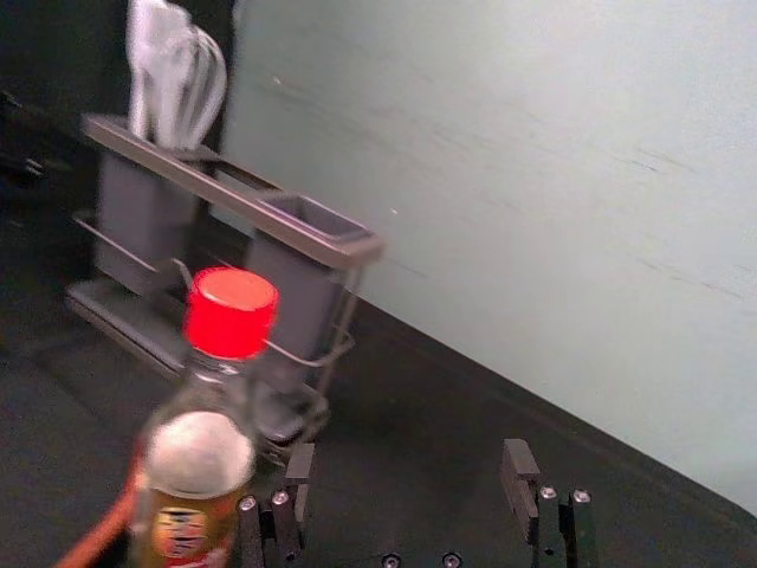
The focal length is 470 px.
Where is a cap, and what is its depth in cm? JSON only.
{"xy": [232, 302], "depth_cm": 15.6}
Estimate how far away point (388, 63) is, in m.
0.805
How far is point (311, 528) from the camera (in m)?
0.292
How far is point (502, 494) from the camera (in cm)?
37.4
